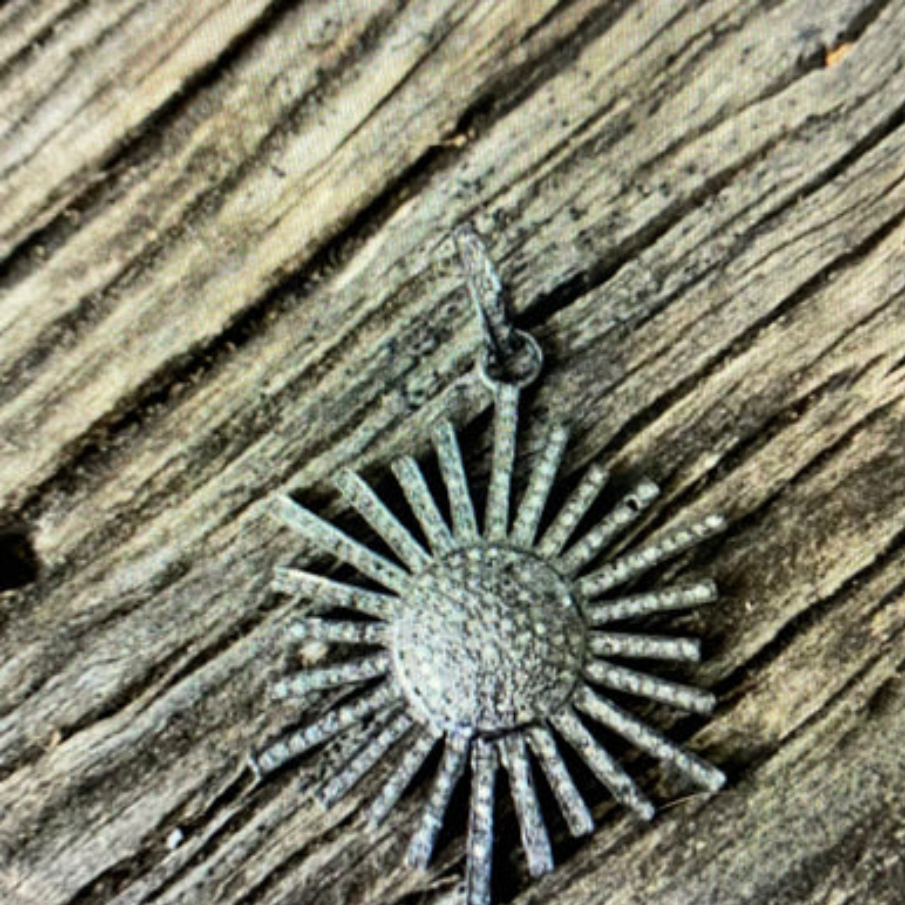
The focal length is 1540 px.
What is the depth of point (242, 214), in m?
0.10
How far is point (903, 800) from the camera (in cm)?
10.8
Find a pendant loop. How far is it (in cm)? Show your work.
Location: (495, 320)
Opposite edges: (463, 223), (521, 388)
Span in the image = sqrt((521 - 463)^2 + (388 - 223)^2) = 175 px
True span ≈ 1.2 cm
Distance = focal length * true span / span in the image = 1540 * 1.2 / 175 = 10.6 cm
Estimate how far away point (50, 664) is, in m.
0.11
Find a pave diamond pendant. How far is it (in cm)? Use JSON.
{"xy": [493, 629], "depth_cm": 10.3}
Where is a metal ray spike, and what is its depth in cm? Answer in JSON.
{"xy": [481, 831], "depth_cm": 10.4}
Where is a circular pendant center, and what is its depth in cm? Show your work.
Location: (486, 641)
Opposite edges: (395, 664), (580, 615)
Span in the image = sqrt((580 - 395)^2 + (664 - 615)^2) = 191 px
True span ≈ 1.3 cm
Distance = focal length * true span / span in the image = 1540 * 1.3 / 191 = 10.5 cm
